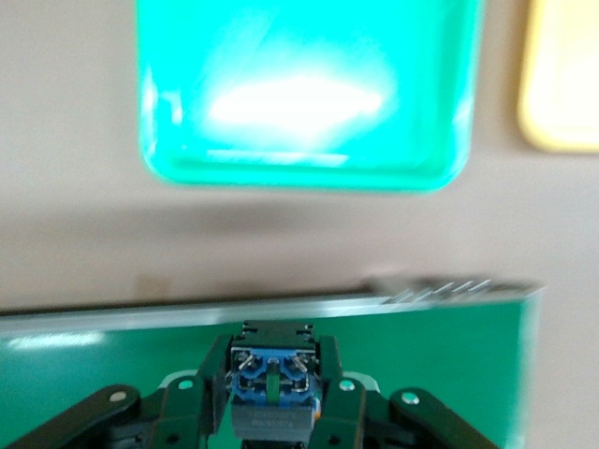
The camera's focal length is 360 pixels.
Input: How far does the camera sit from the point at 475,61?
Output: 299 mm
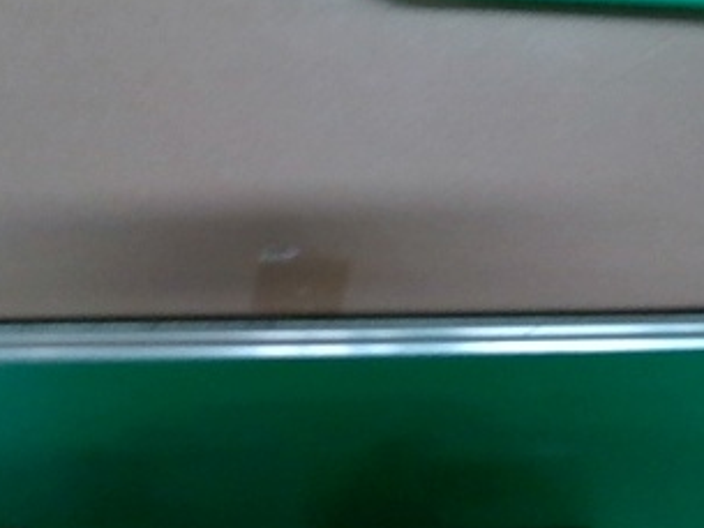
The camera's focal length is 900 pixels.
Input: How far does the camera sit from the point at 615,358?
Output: 225 mm
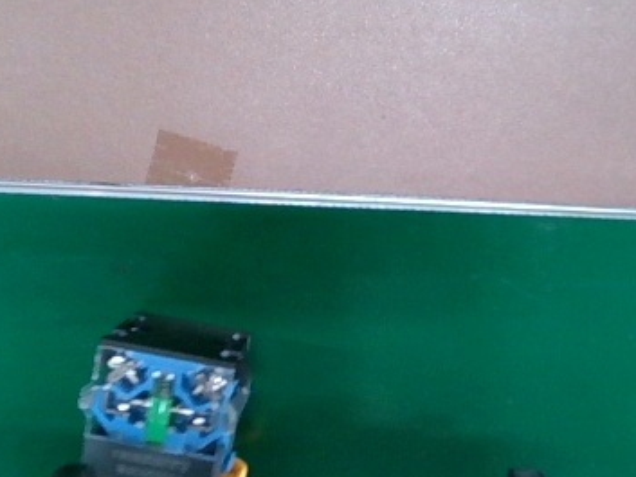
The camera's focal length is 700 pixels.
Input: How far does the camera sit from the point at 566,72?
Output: 238 mm
